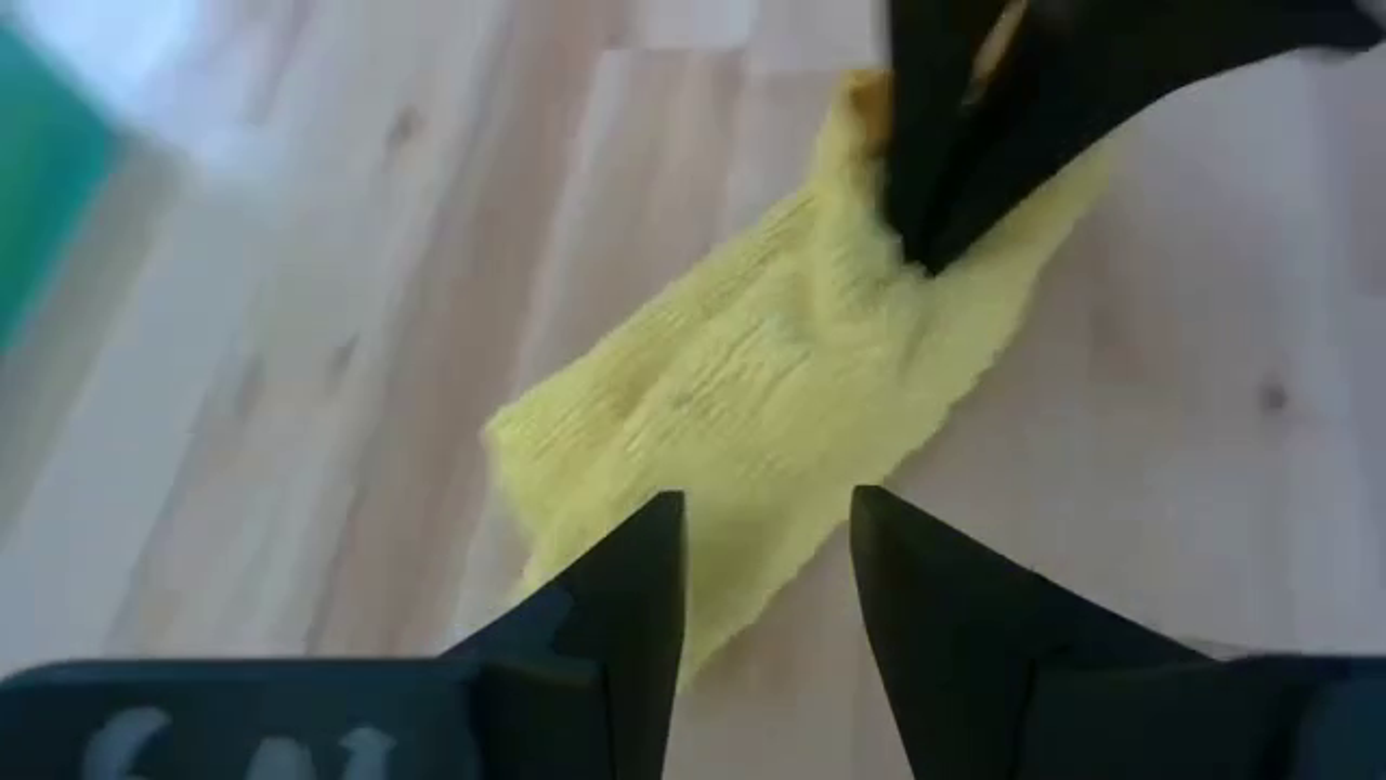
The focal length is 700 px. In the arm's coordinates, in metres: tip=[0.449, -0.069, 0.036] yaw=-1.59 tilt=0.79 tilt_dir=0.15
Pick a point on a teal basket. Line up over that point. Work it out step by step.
Teal basket: at (55, 133)
Where the gripper would land: (781, 574)
Offset right in the picture ≈ -0.217 m
Offset up in the picture ≈ 0.135 m
Picture right, in the arm's axes = (cos(yaw), sin(yaw)) = (cos(-1.59), sin(-1.59)) = (-0.019, -1.000)
Picture up, in the arm's axes = (-sin(yaw), cos(yaw)) = (1.000, -0.019)
Move = offset right × picture right + offset up × picture up = -0.217 × (-0.019, -1.000) + 0.135 × (1.000, -0.019) = (0.139, 0.214) m
Target = tip + move = (0.449, -0.069) + (0.139, 0.214) = (0.588, 0.145) m
Distance to move = √(0.139² + 0.214²) = 0.255 m
Lined up before moving (within 0.02 m)? 0.255 ≥ 0.02, so no
